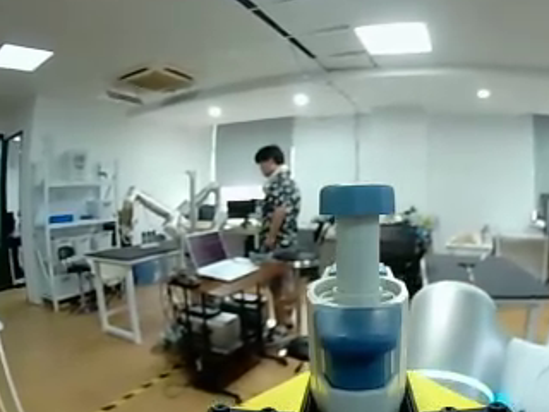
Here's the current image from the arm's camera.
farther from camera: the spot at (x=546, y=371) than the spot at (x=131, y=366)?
No.
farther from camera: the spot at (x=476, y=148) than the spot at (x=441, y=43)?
Yes.
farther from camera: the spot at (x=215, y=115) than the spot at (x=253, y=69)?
Yes.
